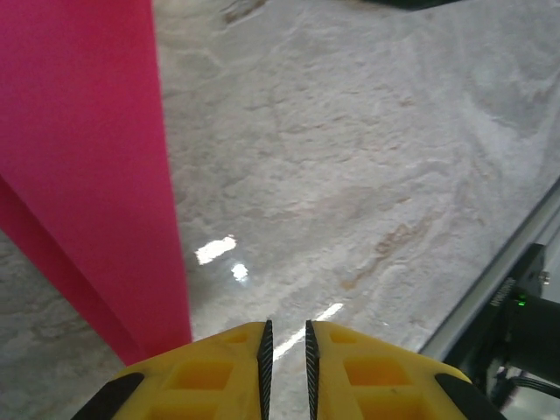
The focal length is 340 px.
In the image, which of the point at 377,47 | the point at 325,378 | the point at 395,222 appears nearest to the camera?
the point at 325,378

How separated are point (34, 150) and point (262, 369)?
0.07 metres

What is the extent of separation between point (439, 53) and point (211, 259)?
0.514ft

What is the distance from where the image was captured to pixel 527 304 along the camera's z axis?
0.921ft

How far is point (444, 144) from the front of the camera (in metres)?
0.19

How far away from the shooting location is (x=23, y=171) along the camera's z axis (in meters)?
0.07

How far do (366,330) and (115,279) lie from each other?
0.408 ft

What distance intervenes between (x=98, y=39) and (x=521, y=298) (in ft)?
1.12

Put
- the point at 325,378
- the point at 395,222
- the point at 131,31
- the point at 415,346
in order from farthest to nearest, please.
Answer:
the point at 415,346, the point at 395,222, the point at 131,31, the point at 325,378

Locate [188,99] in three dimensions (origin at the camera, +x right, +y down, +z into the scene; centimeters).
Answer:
(-2.6, -3.1, 9.4)

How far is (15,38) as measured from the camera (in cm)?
6.8

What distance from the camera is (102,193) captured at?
0.272ft

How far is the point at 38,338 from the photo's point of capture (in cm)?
7.9

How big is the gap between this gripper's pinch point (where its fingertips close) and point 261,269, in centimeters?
3.2

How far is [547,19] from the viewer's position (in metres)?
0.28

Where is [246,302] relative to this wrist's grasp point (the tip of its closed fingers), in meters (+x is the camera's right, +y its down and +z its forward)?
(-0.014, -0.004, 0.025)

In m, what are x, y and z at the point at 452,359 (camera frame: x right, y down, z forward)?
(0.119, 0.105, 0.240)

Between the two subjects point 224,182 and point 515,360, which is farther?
point 515,360

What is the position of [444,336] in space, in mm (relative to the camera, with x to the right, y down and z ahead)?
(110, 87, 235)

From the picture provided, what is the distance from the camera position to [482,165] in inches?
9.18

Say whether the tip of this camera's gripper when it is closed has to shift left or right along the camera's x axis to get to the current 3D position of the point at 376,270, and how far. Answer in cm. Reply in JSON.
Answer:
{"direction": "right", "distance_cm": 4.4}

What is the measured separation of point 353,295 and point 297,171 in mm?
68

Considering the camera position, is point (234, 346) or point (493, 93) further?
point (493, 93)

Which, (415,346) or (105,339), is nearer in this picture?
(105,339)

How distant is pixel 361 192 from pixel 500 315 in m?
0.21

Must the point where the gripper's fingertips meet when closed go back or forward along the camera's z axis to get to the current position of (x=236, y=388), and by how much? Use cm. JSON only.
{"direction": "back", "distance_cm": 3.5}

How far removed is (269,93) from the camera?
11.1cm
